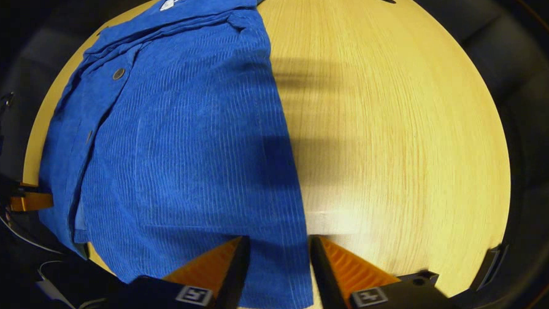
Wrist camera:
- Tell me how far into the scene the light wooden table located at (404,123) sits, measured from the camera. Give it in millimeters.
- About 153 millimeters from the camera.
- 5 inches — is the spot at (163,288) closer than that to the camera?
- Yes
